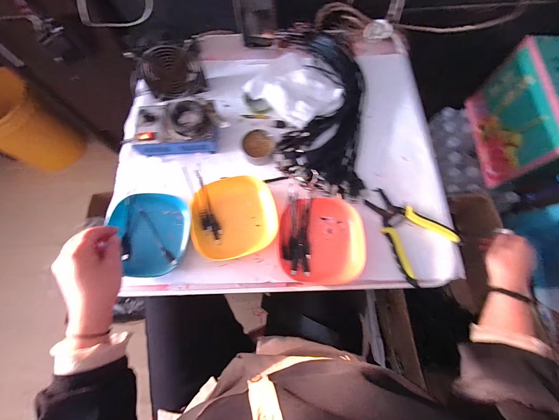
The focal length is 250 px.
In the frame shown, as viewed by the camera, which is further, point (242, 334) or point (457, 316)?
point (457, 316)

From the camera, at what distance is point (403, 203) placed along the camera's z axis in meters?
0.444

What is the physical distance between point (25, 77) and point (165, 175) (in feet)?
2.232

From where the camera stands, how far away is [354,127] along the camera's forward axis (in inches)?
19.35

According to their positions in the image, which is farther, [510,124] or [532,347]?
[510,124]

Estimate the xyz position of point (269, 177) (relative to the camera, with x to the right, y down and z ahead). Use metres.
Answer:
(-0.020, -0.061, 0.469)

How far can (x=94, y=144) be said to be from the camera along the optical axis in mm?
1147

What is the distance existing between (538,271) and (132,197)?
0.830 metres

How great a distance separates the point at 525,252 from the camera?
435mm

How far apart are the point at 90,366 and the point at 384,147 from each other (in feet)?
1.804

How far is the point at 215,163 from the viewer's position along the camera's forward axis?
478 millimetres

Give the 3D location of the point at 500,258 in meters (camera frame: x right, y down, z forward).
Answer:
(0.368, 0.081, 0.416)

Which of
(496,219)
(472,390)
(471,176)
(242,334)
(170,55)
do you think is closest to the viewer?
(472,390)

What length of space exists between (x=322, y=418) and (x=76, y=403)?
0.860 ft

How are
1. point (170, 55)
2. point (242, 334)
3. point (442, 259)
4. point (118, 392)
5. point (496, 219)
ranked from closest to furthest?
point (118, 392) < point (442, 259) < point (170, 55) < point (242, 334) < point (496, 219)

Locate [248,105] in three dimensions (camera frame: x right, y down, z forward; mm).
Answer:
(-65, -219, 522)

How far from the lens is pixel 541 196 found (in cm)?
63.4

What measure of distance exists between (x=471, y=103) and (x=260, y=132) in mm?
760

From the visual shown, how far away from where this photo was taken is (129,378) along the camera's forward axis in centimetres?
32.7

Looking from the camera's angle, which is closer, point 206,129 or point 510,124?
point 206,129

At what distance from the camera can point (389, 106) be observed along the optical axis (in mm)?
514

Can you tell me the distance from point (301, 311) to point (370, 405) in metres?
0.243

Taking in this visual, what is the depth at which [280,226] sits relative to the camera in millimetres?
413
